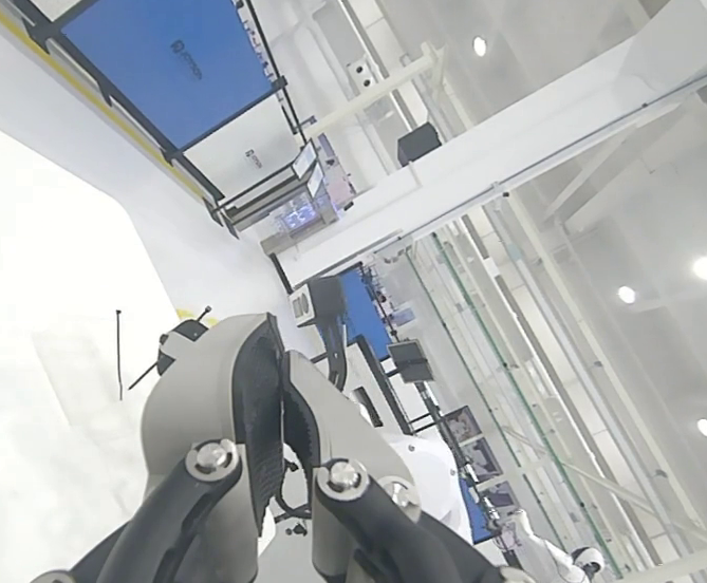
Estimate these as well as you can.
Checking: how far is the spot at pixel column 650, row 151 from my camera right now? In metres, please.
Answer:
About 3.99 m.
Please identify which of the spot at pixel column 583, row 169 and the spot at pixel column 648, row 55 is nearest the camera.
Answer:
It's the spot at pixel column 648, row 55.
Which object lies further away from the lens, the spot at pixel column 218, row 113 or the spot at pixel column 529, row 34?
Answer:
The spot at pixel column 529, row 34, by depth.
